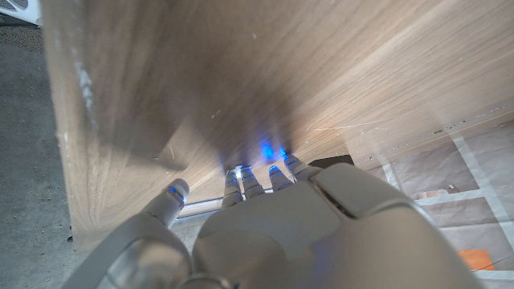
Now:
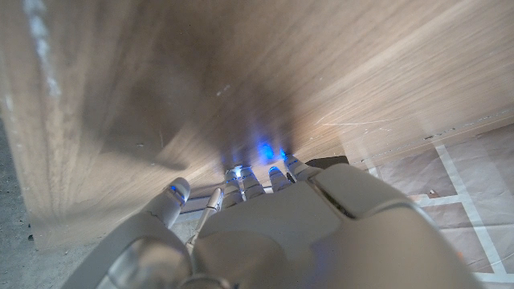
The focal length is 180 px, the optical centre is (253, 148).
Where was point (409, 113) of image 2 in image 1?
[404, 113]
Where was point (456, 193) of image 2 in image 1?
[478, 187]
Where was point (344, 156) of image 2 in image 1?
[348, 155]
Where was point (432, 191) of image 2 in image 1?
[451, 186]
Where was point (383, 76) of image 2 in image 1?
[358, 89]
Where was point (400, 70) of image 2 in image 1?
[373, 82]
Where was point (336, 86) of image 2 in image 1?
[315, 100]
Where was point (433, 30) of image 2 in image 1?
[389, 53]
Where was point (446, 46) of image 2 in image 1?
[410, 61]
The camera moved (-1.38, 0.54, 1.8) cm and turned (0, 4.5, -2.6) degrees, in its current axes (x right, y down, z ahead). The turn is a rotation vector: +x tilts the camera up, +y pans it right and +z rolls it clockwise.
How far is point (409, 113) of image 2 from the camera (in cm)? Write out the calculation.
In image 1: (404, 113)
Lens distortion: small
Without the rotation = (404, 113) rotated by (0, -4.5, 2.6) degrees = (383, 121)
Disparity in x = 383 − 409 = -26 px
Pixels from centre = 383 − 253 = 130 px
Depth = (focal length × move right − pixels from centre × move ahead) ÷ disparity = (180 × (-1.38) − 130 × 1.8) ÷ (-26) = (-248.4 − 234) ÷ (-26) = -482.4 ÷ (-26) = 18.6 cm
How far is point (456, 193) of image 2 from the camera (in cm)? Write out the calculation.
In image 1: (478, 187)
Lens distortion: small
Without the rotation = (478, 187) rotated by (0, -4.5, 2.6) degrees = (443, 193)
Disparity in x = 443 − 456 = -13 px
Pixels from centre = 443 − 253 = 190 px
Depth = (focal length × move right − pixels from centre × move ahead) ÷ disparity = (180 × (-1.38) − 190 × 1.8) ÷ (-13) = (-248.4 − 342) ÷ (-13) = -590.4 ÷ (-13) = 45.4 cm
